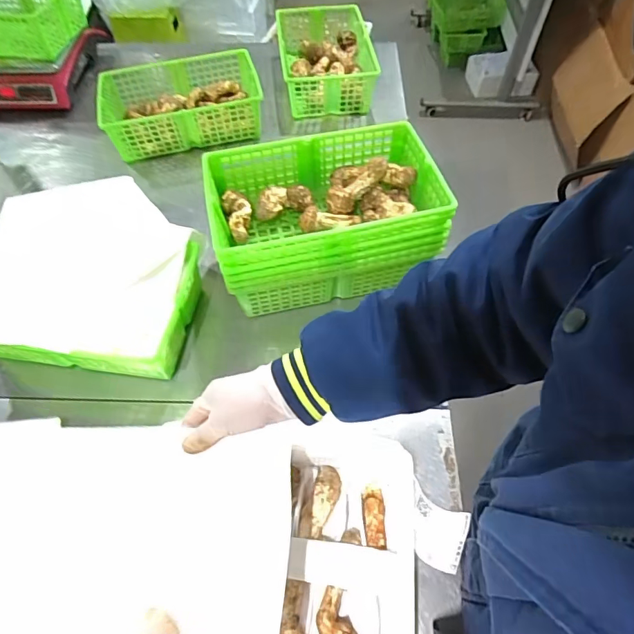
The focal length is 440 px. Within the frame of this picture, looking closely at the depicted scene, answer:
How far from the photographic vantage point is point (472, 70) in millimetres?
2322

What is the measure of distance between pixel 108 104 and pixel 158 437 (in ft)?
2.479

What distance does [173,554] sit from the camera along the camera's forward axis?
454 mm

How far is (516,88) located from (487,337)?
249.3 cm

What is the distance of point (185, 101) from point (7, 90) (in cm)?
39.5

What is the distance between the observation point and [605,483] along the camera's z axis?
0.603 feet

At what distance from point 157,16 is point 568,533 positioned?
9.109 ft

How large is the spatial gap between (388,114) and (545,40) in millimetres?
1474

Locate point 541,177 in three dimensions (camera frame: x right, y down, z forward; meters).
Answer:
(1.144, -0.715, 2.281)

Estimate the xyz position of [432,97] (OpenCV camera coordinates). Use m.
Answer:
(0.587, -1.121, 2.257)

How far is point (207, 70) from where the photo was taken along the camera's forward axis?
3.268 ft

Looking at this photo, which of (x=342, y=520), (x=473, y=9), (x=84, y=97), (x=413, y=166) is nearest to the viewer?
(x=342, y=520)

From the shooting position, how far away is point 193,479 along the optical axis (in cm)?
48.6

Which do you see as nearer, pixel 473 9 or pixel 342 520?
pixel 342 520

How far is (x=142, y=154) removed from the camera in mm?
934

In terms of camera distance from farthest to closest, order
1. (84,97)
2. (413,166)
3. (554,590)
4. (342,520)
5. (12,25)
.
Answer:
(84,97), (12,25), (413,166), (342,520), (554,590)

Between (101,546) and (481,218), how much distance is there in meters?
2.274

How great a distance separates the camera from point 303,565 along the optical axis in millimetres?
465

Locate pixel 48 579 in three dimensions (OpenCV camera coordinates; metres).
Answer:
(-0.266, 0.260, 0.440)

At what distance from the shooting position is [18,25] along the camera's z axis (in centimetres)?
89.0

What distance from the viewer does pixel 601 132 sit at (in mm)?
1679

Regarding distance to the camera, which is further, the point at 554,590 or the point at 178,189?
the point at 178,189

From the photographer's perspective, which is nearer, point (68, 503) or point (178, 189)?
point (68, 503)
